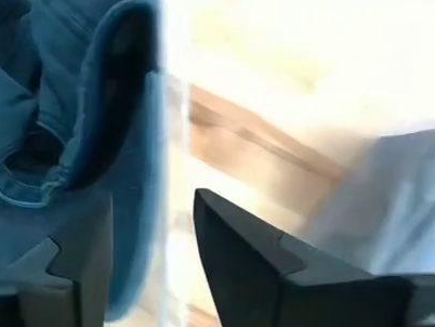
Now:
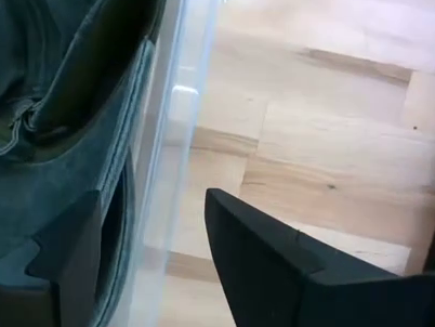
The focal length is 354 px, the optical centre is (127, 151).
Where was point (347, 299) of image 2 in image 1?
on the gripper
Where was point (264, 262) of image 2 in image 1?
on the gripper
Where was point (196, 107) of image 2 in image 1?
[328, 138]
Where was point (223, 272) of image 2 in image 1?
on the gripper
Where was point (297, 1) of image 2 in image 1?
out of view
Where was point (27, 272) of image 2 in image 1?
on the gripper
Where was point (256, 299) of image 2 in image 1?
on the gripper
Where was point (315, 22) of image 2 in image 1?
out of view
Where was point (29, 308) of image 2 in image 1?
on the gripper
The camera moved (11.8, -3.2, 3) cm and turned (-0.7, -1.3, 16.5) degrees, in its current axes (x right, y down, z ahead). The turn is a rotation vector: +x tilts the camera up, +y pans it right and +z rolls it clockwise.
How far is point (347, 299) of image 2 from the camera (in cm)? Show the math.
In image 1: it moves with the camera, so can't triangulate
Depth ≈ 4.9 cm
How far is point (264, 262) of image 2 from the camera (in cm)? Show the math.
In image 1: it moves with the camera, so can't triangulate
Depth ≈ 7.1 cm
